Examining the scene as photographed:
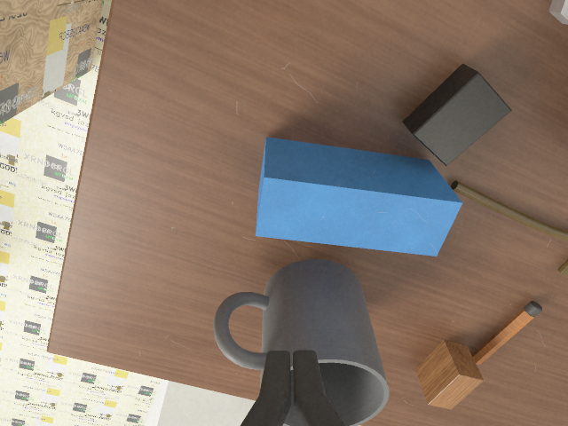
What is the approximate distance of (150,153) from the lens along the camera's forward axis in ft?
0.779

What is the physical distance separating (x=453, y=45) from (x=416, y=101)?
0.110ft

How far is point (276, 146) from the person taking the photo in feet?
0.731

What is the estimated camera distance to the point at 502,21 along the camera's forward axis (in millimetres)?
200

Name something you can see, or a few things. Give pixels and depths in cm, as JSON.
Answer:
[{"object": "block", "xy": [456, 114], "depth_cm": 20.5}, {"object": "mug", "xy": [321, 325], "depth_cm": 23.5}, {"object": "pencil", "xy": [507, 332], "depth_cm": 32.7}]

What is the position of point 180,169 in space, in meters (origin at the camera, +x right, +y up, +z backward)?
(-0.066, 0.028, -0.244)

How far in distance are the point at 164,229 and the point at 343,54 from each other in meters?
0.165

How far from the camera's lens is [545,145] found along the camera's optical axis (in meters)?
0.240

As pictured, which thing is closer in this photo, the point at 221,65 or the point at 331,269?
the point at 221,65

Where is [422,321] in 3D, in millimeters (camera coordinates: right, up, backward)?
(119, -94, -329)

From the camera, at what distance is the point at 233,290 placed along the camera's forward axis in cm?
30.4

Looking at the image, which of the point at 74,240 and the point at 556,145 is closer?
the point at 556,145

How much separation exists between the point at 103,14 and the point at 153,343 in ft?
2.489

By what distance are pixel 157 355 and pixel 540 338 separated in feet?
1.145

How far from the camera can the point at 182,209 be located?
26.0 centimetres

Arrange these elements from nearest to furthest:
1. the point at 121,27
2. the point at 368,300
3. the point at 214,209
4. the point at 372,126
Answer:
the point at 121,27 → the point at 372,126 → the point at 214,209 → the point at 368,300

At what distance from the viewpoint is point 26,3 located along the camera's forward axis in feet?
1.750

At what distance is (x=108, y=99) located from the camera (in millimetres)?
218
